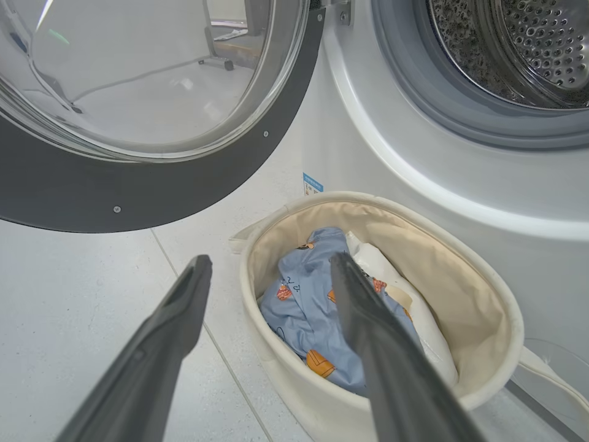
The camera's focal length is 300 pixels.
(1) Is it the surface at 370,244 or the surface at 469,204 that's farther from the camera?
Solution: The surface at 370,244 is further.
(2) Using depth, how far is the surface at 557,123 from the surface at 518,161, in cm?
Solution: Estimated: 4.7 centimetres.
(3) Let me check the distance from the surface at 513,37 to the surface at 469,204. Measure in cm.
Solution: About 37.9 centimetres.
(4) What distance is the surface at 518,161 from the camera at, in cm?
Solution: Depth: 29.6 centimetres.
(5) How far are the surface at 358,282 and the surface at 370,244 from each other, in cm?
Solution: ~39.6 centimetres
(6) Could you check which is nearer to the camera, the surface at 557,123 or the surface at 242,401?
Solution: The nearer one is the surface at 557,123.
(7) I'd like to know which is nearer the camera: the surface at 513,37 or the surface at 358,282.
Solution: the surface at 358,282
